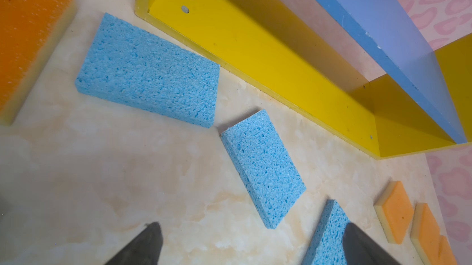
If the orange sponge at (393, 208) were nudged away from the picture's centre line, which way would it travel, right or left?
Answer: Right
Sideways bump of the orange sponge with the gripper: leading edge is left or right, camera view?
Answer: Right
